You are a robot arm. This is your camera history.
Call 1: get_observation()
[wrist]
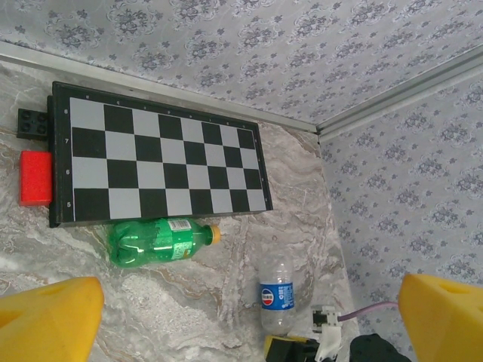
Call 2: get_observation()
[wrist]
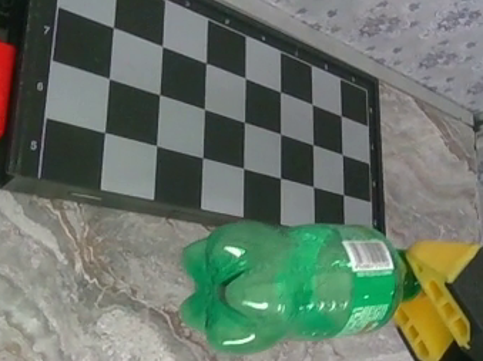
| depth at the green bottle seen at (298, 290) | 254 millimetres |
